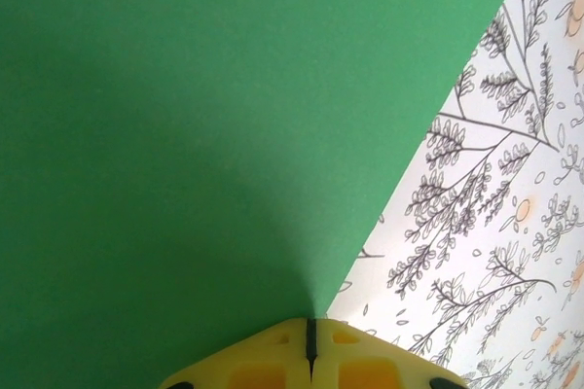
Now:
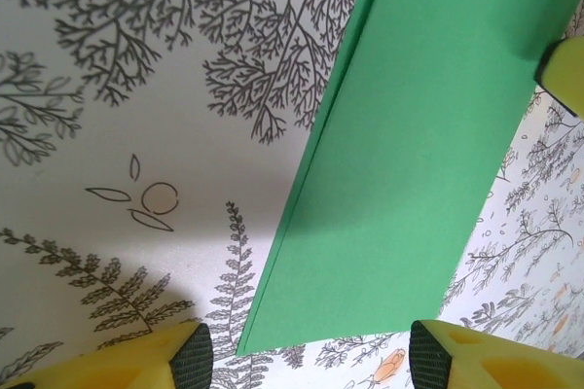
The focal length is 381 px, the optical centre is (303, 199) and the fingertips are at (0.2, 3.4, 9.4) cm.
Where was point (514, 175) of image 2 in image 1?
[390, 245]
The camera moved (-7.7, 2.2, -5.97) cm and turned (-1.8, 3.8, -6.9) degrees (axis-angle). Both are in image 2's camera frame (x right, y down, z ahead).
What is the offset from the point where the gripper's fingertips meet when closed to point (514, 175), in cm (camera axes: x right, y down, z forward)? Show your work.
Same point in image 1: (390, 245)
Lens distortion: small
Without the rotation = (390, 245) rotated by (1.8, -3.8, 6.9) degrees = (358, 241)
Disparity in x = 358 - 514 = -156 px
Pixels from centre = 358 - 303 = 55 px
Depth = (focal length * move right - pixels from centre * move ahead) / disparity = (381 * (-7.7) - 55 * (-5.97)) / (-156) = (-2933.7 - (-328.35)) / (-156) = -2605.35 / (-156) = 16.7 cm
Right of the camera: about 9.4 cm
Down from the camera: about -1.0 cm
Offset = (right, down, depth) - fingertips = (9.4, -1.0, 16.7) - (0.2, 3.4, 9.4) = (9.2, -4.4, 7.3) cm
Would closing now pinch that exact spot? no
